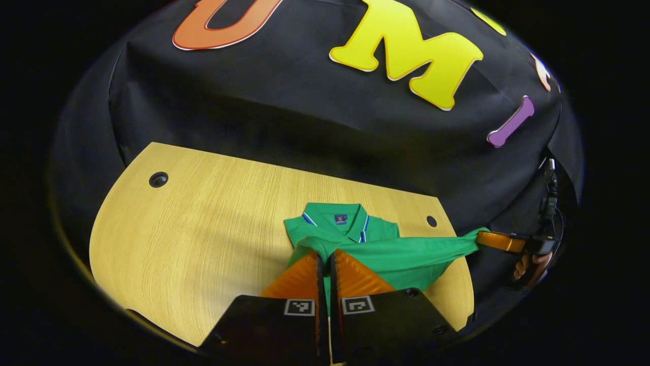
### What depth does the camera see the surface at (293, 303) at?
It's 0.063 metres away.

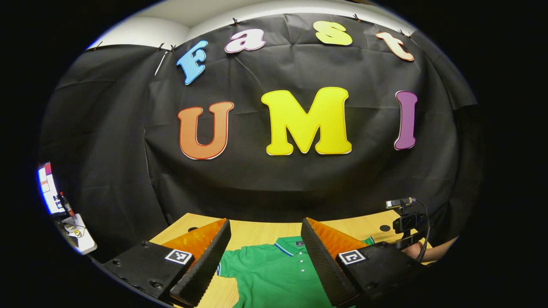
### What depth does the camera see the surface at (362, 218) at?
It's 0.401 metres away.

